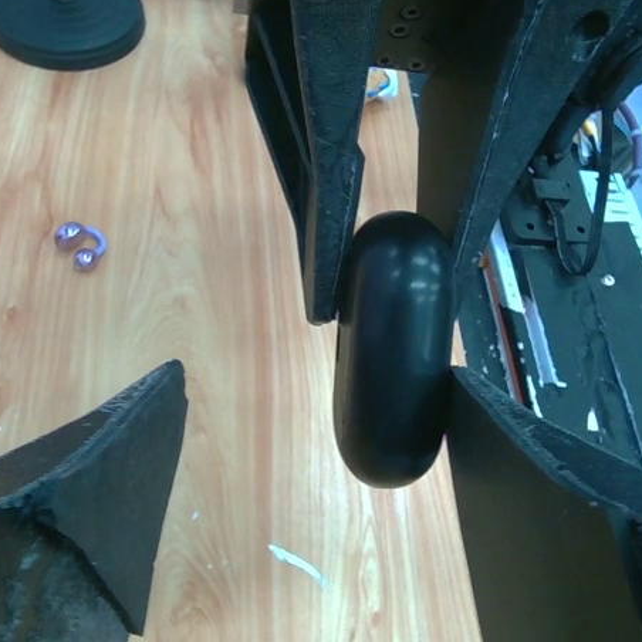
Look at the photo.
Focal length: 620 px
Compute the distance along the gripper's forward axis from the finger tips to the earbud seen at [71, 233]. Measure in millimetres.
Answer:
Approximately 171 mm.
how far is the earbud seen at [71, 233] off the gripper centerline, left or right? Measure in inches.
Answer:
My estimate is 5.5 in left.
